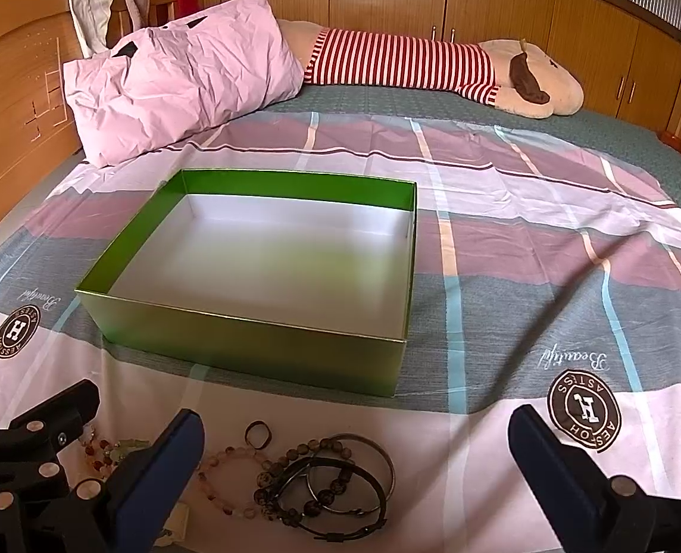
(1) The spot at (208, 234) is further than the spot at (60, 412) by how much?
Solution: 32.0 centimeters
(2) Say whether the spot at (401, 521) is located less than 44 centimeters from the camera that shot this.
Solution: yes
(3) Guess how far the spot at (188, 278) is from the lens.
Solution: 36.2 centimeters
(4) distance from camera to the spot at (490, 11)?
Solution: 92.6 centimeters
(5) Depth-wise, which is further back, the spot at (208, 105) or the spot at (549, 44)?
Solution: the spot at (549, 44)
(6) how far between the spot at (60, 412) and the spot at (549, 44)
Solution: 148.9 centimeters
